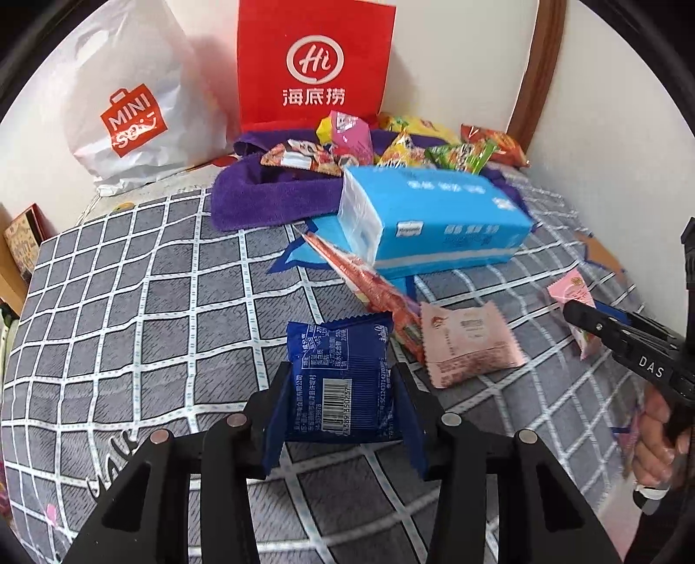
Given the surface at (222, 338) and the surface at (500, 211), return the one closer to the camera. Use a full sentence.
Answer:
Between the surface at (500, 211) and the surface at (222, 338), the nearer to the camera turns out to be the surface at (222, 338).
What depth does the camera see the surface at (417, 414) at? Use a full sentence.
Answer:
Measured from the camera, the surface at (417, 414) is 7.9 cm away.
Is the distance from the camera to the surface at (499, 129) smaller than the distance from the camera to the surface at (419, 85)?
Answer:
No.
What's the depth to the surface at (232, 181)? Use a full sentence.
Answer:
The surface at (232, 181) has a depth from the camera of 20.9 cm.
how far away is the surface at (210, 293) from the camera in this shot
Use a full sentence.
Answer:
The depth at the surface at (210, 293) is 17.7 cm.
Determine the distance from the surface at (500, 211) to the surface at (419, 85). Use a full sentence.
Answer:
The surface at (500, 211) and the surface at (419, 85) are 44.5 cm apart.
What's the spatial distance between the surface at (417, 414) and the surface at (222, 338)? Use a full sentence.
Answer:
From the surface at (417, 414) to the surface at (222, 338) it is 12.6 cm.
